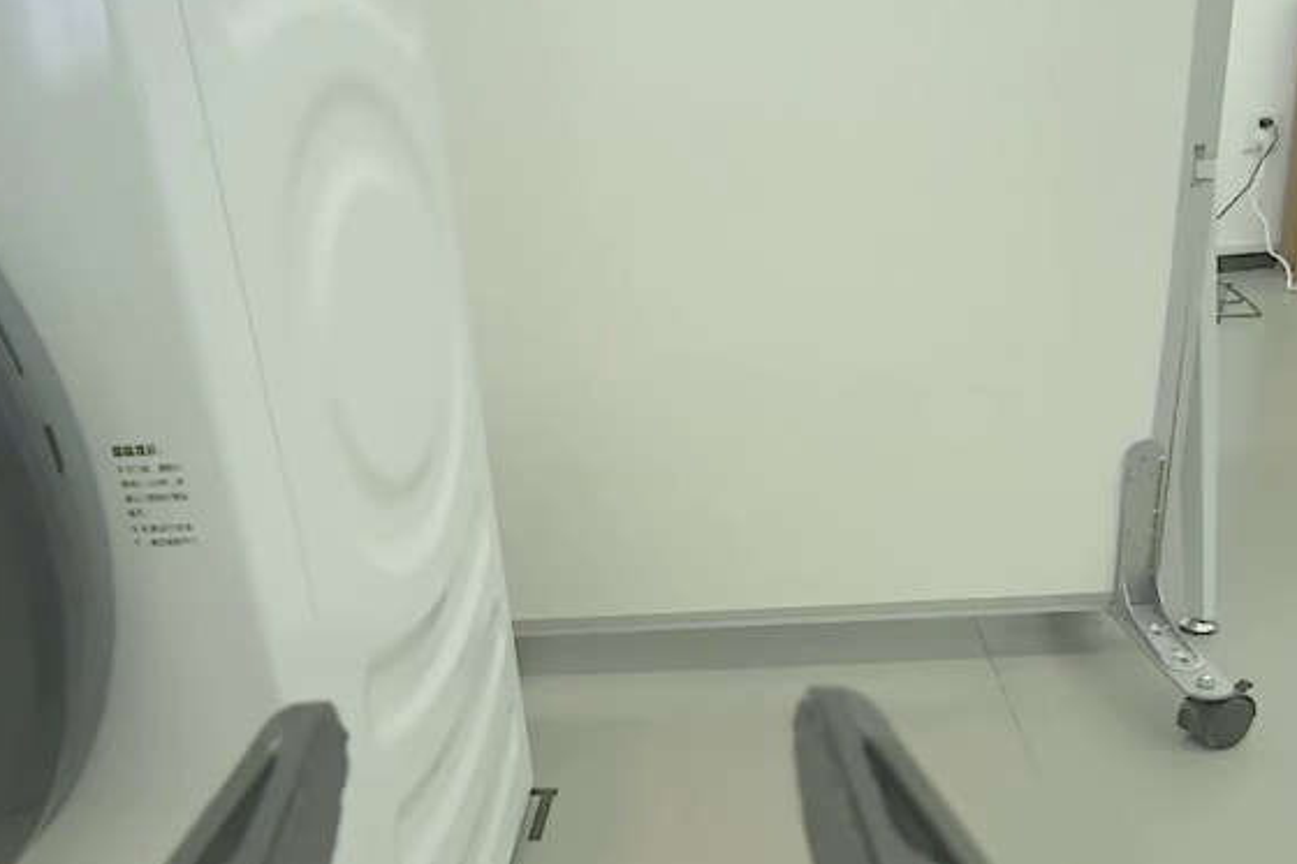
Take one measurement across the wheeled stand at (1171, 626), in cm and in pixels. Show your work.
Actual span ≈ 26.3 cm
Edges: (1121, 487), (1215, 749)
Span in pixels = √((1215 - 1121)² + (749 - 487)²) = 278 px
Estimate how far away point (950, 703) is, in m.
1.097
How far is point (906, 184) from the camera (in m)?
0.994
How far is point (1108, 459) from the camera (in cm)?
107.8
